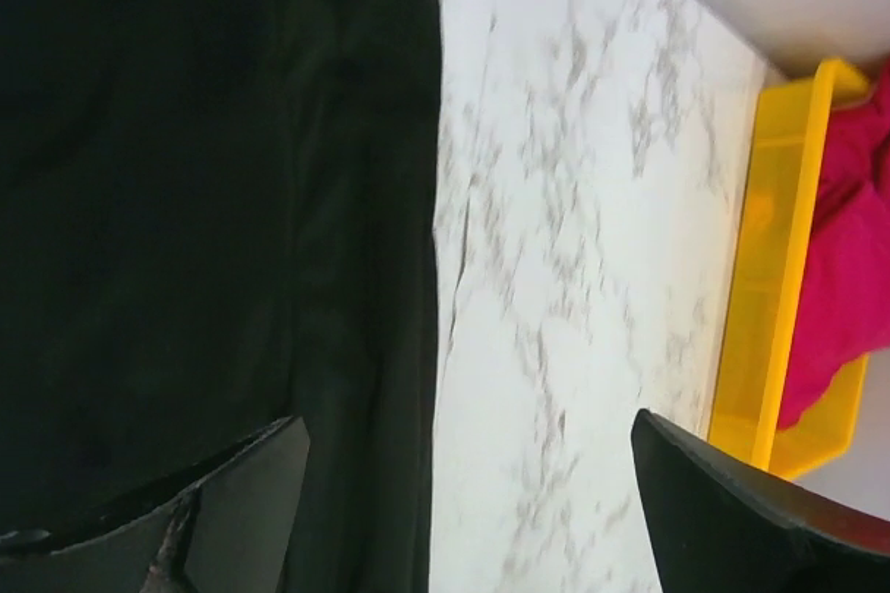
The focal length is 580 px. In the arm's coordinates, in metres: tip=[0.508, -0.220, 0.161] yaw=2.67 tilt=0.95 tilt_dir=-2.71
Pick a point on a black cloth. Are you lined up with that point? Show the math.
Black cloth: pixel (215, 167)
Spot straight below the gripper: (273, 356)
Error right in the image ≈ -0.018 m
Error up in the image ≈ 0.076 m
Image right, in the arm's axes = (cos(yaw), sin(yaw)) = (cos(2.67), sin(2.67)) = (-0.891, 0.454)
Image up, in the arm's axes = (-sin(yaw), cos(yaw)) = (-0.454, -0.891)
Move = error right * image right + error up * image up = -0.018 * (-0.891, 0.454) + 0.076 * (-0.454, -0.891) = (-0.018, -0.076) m
Target = tip + move = (0.508, -0.220) + (-0.018, -0.076) = (0.490, -0.296) m
Length of the move = sqrt((-0.018)^2 + (-0.076)^2) = 0.078 m
Lined up (within 0.02 m)? 0.078 >= 0.02, so no
